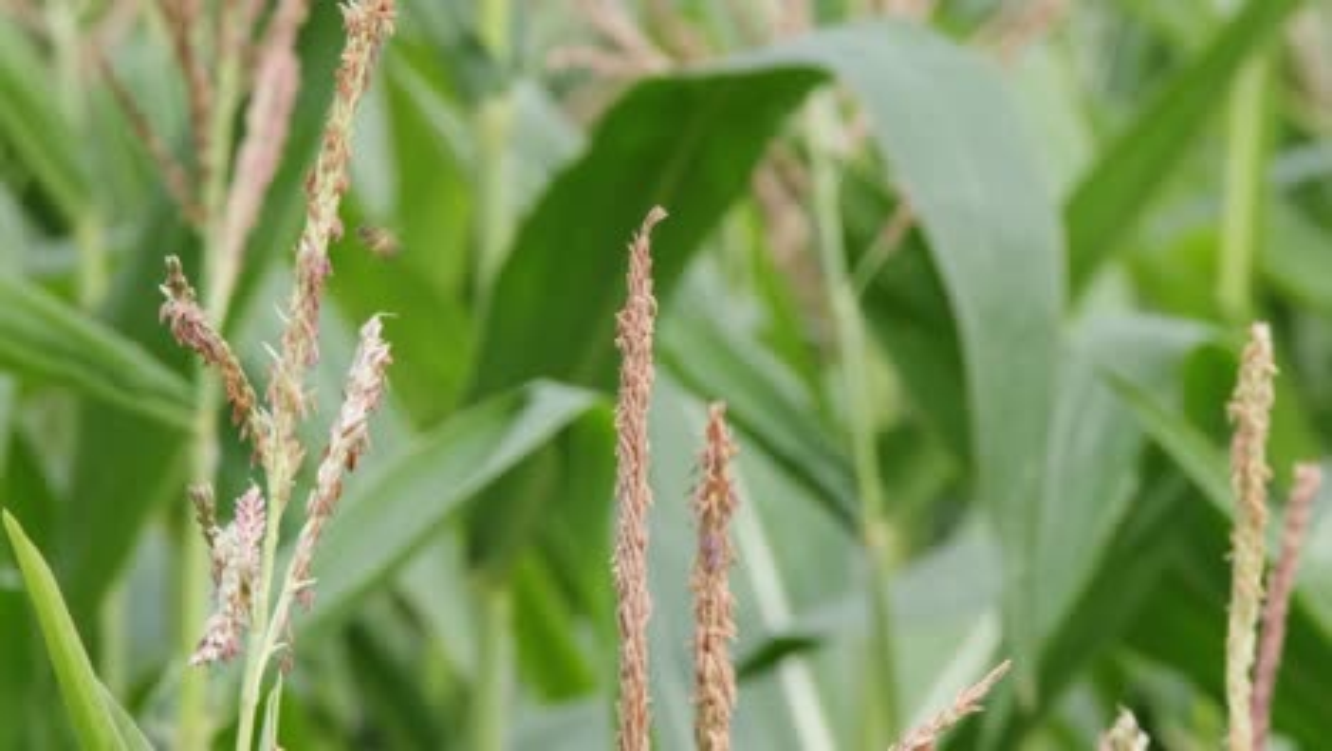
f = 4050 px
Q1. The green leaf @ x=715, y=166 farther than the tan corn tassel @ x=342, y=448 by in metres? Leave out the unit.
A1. 0.83

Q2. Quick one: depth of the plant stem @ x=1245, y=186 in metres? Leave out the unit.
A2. 2.70

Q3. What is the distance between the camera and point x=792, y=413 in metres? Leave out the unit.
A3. 2.13

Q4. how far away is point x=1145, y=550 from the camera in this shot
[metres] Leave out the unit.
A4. 2.02

